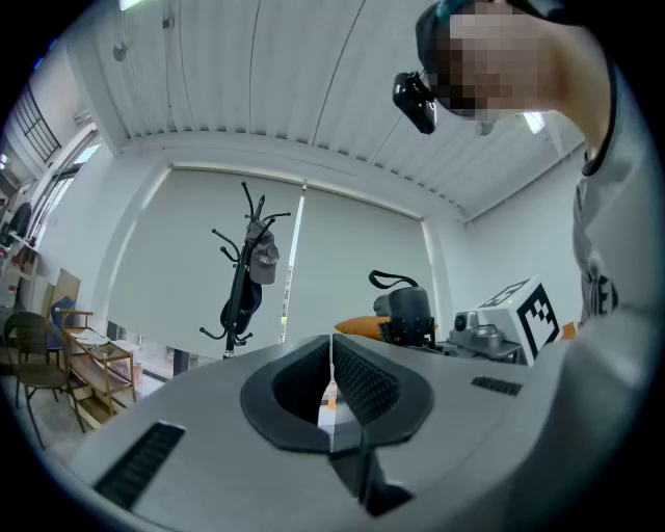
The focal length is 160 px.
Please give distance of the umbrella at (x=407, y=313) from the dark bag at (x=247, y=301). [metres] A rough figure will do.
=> About 0.7 meters.
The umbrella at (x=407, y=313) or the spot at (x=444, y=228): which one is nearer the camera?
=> The umbrella at (x=407, y=313).
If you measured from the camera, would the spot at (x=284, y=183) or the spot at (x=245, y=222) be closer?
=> The spot at (x=245, y=222).
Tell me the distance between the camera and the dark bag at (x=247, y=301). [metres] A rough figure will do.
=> About 0.6 meters.
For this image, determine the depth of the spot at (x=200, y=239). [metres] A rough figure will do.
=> About 1.2 meters.
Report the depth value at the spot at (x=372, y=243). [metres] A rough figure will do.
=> About 1.7 meters.
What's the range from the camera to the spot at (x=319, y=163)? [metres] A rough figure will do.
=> About 1.6 meters.
